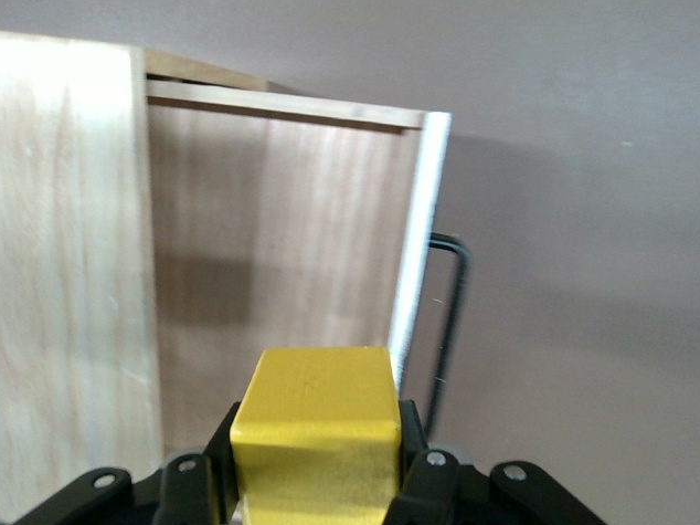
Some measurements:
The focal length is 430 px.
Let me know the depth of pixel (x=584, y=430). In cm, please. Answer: Estimated at 45.9 cm.
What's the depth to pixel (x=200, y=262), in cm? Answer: About 30.5 cm from the camera.
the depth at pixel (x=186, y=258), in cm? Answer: 30.4 cm.
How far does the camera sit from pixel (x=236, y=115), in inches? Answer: About 10.6 in from the camera.
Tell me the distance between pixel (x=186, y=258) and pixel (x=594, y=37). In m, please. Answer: 0.369 m or so.
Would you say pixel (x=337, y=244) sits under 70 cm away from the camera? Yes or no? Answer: Yes.
